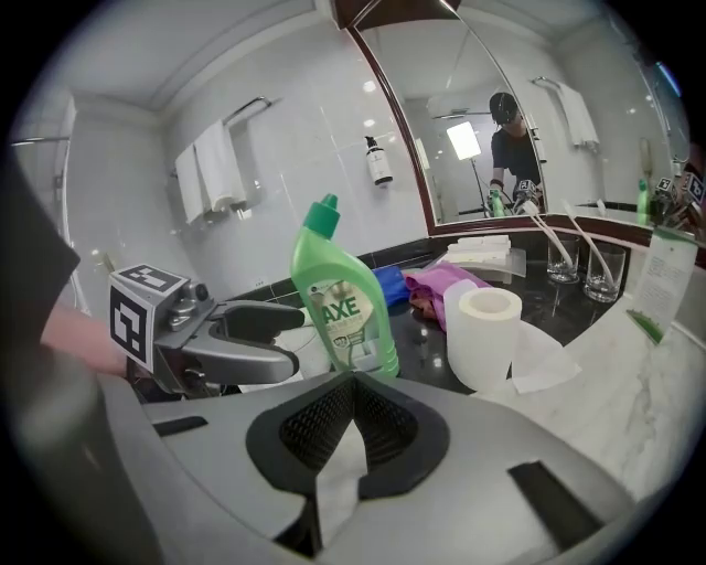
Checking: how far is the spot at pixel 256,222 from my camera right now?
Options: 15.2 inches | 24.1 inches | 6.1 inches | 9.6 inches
24.1 inches
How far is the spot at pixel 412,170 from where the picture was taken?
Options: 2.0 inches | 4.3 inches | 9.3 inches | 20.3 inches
20.3 inches
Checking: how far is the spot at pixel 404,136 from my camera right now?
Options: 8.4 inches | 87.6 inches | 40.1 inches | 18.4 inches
18.4 inches
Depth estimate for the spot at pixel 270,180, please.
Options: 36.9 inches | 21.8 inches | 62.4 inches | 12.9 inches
21.8 inches
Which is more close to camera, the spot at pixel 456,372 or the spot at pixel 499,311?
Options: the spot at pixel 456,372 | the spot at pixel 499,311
the spot at pixel 499,311
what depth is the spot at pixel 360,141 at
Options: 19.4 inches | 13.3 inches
19.4 inches
